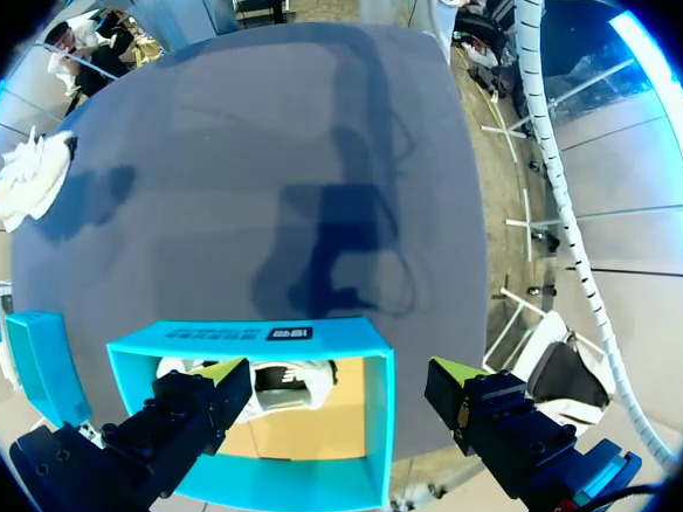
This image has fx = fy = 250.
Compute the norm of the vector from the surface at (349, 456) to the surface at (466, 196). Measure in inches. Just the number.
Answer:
21.0
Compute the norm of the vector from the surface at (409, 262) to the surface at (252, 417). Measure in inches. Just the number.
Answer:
12.7
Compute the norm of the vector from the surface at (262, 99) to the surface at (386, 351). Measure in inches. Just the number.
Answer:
17.4
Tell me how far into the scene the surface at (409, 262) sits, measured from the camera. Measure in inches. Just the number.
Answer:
15.0
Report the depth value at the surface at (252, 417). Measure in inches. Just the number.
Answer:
9.8
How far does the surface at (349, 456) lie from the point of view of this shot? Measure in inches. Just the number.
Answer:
14.1
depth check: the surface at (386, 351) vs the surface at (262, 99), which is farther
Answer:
surface at (262, 99)
